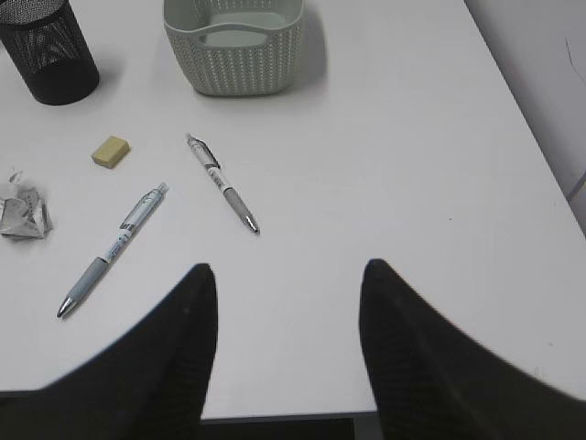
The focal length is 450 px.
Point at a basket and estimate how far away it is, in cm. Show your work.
Position in the image: (236, 48)
Edge pixels: (172, 48), (300, 48)
Apparent size = 300 - 172 = 128 px
True size ≈ 13.3 cm
Depth = focal length × true size / apparent size = 450 × 13.3 / 128 = 46.8 cm
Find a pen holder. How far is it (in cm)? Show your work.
Position in the image: (41, 37)
Edge pixels: (13, 61), (81, 33)
Apparent size = √((81 - 13)² + (61 - 33)²) = 74 px
True size ≈ 7.4 cm
Depth = focal length × true size / apparent size = 450 × 7.4 / 74 = 45.0 cm
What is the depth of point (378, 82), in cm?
52.9
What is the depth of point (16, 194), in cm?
41.8
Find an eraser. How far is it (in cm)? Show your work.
Position in the image: (114, 148)
Edge pixels: (99, 164), (123, 140)
Apparent size = √((123 - 99)² + (164 - 140)²) = 34 px
True size ≈ 3.4 cm
Depth = focal length × true size / apparent size = 450 × 3.4 / 34 = 45.0 cm
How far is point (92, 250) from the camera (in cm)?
39.3
